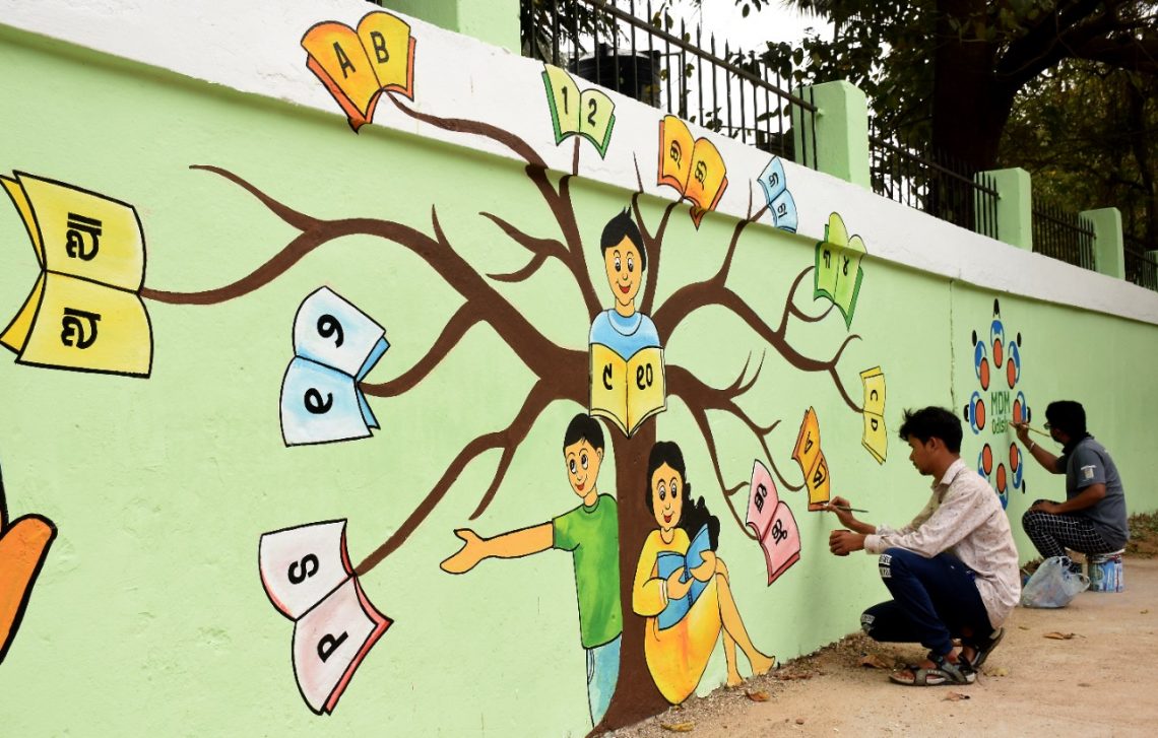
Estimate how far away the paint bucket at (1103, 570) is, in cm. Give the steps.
Opposite edges: (1105, 553), (1105, 592)
Real size ~ 25.9 cm
Apparent size = 592 - 553 = 39 px
Focal length ~ 1120 px
Distance from the camera = focal length * real size / apparent size = 1120 * 25.9 / 39 = 743.8 cm
